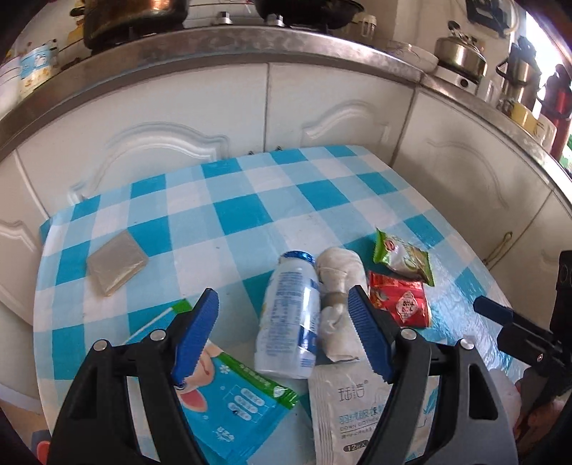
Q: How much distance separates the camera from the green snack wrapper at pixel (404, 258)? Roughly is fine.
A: 196 millimeters
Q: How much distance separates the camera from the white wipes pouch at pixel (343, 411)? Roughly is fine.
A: 110 millimeters
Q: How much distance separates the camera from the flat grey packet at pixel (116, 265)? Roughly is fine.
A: 171 millimeters
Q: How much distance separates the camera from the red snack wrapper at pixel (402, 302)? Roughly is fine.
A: 170 millimeters
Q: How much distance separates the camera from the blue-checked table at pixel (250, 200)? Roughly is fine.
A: 264 millimeters
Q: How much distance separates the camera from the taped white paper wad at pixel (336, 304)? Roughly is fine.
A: 150 millimeters
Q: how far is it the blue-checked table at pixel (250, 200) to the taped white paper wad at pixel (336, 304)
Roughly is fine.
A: 165 millimeters
